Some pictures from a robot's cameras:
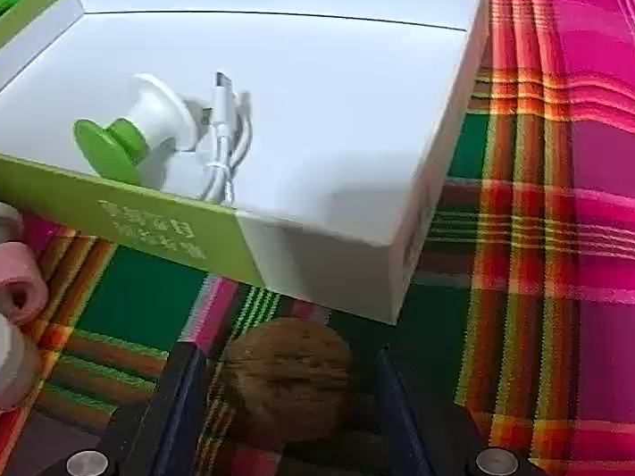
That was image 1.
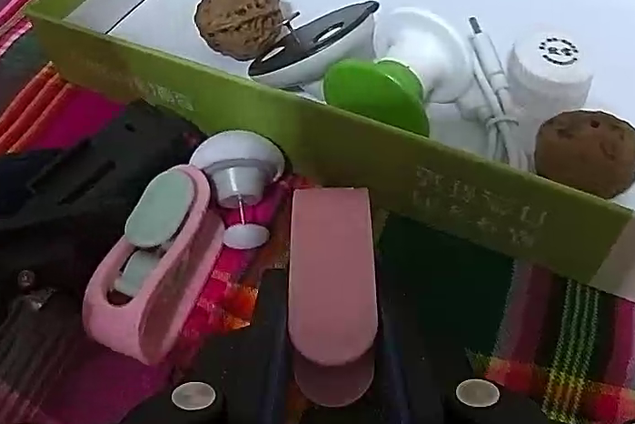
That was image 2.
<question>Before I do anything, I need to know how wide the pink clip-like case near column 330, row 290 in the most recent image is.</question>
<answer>approximately 0.7 inches</answer>
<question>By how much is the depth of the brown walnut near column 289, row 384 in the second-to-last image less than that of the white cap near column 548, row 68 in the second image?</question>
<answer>1.7 inches</answer>
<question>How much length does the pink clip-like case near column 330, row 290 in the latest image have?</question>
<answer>approximately 1.9 inches</answer>
